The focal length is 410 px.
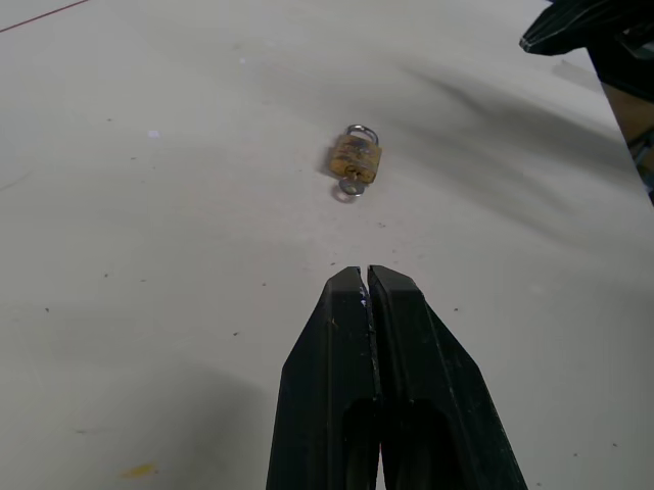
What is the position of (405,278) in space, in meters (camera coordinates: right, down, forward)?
(0.017, 0.007, 0.085)

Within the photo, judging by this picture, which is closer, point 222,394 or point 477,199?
point 222,394

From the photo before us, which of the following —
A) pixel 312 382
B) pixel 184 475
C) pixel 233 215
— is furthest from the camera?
pixel 233 215

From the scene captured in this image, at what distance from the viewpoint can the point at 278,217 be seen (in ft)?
0.51

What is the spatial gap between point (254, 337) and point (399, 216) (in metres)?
0.09

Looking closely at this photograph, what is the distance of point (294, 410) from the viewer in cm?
6.0

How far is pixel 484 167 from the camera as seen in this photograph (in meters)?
0.22

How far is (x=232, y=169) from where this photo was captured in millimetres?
165

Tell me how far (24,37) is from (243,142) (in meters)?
0.11

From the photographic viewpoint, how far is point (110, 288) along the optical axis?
0.389 feet

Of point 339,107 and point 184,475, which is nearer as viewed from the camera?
point 184,475

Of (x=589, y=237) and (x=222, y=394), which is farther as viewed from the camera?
(x=589, y=237)

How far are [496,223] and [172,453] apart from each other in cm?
16.3

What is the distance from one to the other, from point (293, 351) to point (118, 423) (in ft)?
0.20

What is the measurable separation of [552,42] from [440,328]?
0.614 feet

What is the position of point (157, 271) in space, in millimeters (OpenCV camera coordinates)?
(-53, 8, 126)

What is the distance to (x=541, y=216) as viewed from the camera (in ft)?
0.67

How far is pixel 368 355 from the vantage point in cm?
6.6

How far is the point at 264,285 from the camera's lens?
134 millimetres

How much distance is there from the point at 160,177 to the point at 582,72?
1.367 ft

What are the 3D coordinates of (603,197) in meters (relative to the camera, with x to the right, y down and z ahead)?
(0.162, -0.029, 0.232)

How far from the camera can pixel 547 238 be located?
0.637 feet

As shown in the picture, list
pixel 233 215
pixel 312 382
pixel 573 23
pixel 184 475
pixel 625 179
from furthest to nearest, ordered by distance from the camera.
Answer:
pixel 625 179, pixel 573 23, pixel 233 215, pixel 184 475, pixel 312 382
